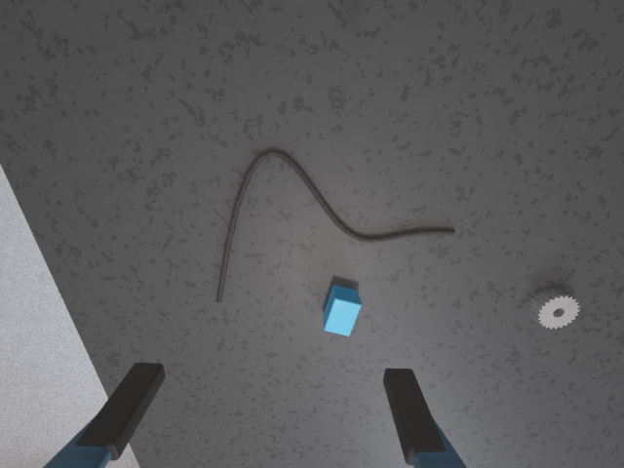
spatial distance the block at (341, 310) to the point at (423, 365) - 16 centimetres
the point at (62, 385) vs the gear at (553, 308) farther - the point at (62, 385)
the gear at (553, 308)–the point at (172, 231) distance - 44 centimetres
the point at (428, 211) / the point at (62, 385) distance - 189 centimetres
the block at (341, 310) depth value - 30 centimetres
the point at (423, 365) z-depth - 36 centimetres
